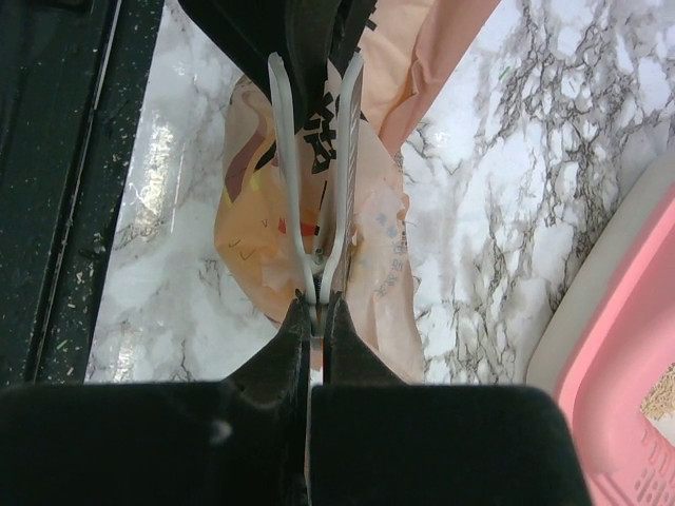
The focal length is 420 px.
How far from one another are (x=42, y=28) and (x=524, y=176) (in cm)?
39.5

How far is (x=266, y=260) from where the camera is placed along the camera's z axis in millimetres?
207

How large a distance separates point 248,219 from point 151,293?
13.0 cm

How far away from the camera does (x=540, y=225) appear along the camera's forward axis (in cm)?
37.2

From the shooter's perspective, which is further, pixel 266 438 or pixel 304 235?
pixel 304 235

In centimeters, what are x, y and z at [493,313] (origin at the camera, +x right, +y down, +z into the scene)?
(13.2, 5.0, 35.7)

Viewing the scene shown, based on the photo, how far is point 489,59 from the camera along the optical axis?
369 mm

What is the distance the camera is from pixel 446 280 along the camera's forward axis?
0.349 meters

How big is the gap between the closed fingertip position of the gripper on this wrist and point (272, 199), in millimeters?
72

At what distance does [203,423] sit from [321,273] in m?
0.106

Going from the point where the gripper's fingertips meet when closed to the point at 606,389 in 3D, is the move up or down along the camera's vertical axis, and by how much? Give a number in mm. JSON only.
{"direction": "down", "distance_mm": 67}

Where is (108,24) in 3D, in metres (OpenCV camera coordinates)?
(-0.172, -0.170, 0.302)

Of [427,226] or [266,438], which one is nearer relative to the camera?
[266,438]

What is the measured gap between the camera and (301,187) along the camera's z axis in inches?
5.84

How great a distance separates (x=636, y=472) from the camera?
10.68 inches

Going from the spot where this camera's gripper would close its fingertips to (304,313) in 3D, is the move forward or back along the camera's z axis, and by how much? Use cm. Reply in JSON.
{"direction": "back", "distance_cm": 2.2}

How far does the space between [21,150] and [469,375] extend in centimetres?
37.9

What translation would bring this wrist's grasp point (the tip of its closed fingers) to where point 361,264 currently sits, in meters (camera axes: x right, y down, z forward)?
(0.015, -0.016, 0.020)

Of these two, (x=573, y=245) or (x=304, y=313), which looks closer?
(x=304, y=313)

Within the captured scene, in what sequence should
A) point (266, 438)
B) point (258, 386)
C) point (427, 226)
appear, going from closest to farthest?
point (266, 438), point (258, 386), point (427, 226)

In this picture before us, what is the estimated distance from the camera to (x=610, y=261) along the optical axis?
1.059ft

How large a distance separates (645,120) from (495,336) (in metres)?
0.270

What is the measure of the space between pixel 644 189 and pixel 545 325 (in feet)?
0.480

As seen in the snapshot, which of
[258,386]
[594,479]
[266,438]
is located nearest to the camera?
[266,438]

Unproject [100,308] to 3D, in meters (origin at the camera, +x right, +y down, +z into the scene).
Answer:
(-0.168, 0.037, 0.289)

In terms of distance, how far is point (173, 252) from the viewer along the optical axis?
0.990 feet

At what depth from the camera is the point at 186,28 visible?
12.28 inches
